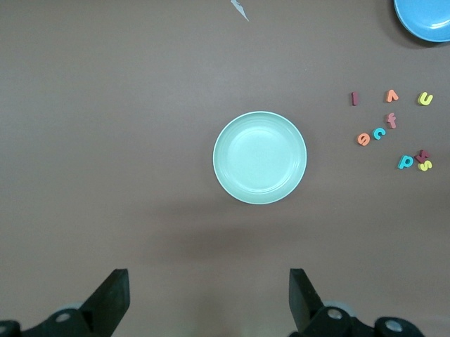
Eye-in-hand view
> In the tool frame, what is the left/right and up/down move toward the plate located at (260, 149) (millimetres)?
right by 81 mm, up by 73 mm
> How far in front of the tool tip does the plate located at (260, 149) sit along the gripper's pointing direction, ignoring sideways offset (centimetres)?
43.1 cm
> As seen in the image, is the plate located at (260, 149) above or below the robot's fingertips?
above
